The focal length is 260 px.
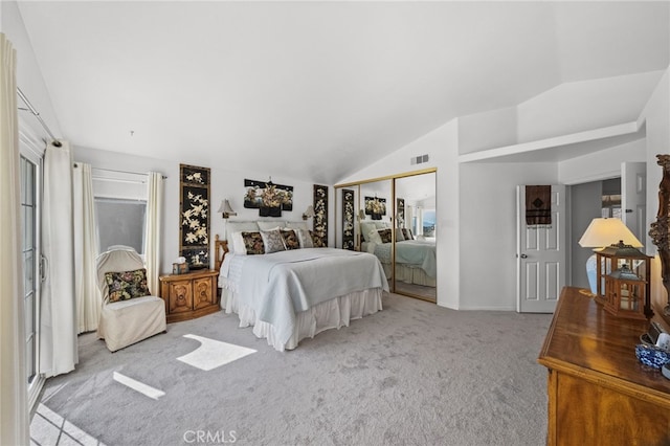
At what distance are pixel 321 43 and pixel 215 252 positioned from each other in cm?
325

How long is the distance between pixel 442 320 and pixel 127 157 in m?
4.59

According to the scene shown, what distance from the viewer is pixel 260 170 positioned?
450cm

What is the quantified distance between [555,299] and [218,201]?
17.1ft

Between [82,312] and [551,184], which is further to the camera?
[551,184]

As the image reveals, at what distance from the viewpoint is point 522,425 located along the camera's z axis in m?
1.64

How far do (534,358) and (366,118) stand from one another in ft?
10.7

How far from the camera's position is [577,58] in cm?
265

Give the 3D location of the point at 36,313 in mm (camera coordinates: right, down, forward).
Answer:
(-2446, 741, 2129)

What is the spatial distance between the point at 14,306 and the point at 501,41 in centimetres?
375

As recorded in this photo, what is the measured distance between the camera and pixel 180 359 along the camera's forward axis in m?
2.42

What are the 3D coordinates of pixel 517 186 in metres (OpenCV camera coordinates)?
(2.64, -0.52, 3.76)

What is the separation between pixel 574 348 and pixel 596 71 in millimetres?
3368

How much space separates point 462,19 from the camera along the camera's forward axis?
7.04 feet

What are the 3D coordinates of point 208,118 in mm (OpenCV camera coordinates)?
(-1455, -1201, 3000)

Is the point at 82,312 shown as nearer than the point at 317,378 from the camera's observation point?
No

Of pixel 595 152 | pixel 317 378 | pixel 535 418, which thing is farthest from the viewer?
pixel 595 152

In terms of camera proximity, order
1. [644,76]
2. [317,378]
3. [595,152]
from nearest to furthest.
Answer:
[317,378] → [644,76] → [595,152]

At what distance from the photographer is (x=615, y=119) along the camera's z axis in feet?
9.75

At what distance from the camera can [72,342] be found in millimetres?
2207

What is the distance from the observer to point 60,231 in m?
2.15

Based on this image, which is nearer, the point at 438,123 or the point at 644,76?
the point at 644,76

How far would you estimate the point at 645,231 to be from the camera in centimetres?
239
